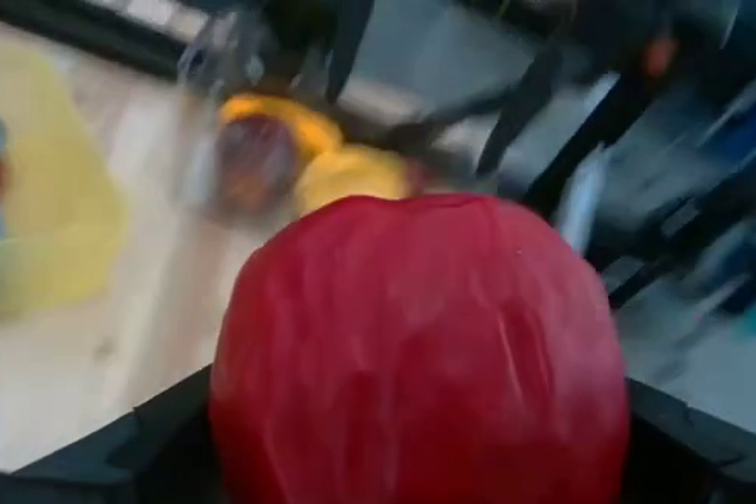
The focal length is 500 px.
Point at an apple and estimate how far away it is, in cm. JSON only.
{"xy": [419, 375], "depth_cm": 6.4}
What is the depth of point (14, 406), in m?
0.263
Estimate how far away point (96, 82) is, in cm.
47.1
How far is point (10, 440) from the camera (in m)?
0.252
